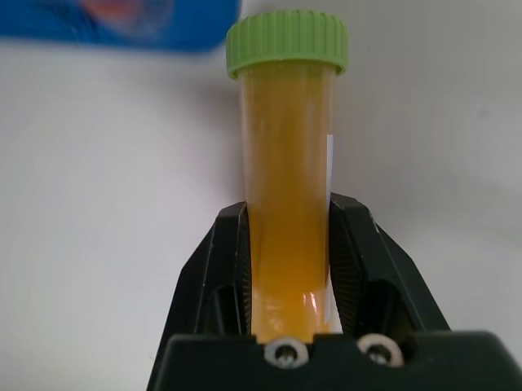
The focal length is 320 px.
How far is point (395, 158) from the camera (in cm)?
10.4
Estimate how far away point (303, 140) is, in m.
0.082
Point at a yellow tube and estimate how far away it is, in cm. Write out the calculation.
Position in the image: (285, 94)
Opposite edges: (247, 202), (328, 200)
Apparent size = √((328 - 247)² + (202 - 200)²) = 81 px
Real size ≈ 2.2 cm
Depth = focal length × real size / apparent size = 320 × 2.2 / 81 = 8.7 cm
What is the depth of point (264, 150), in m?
0.084
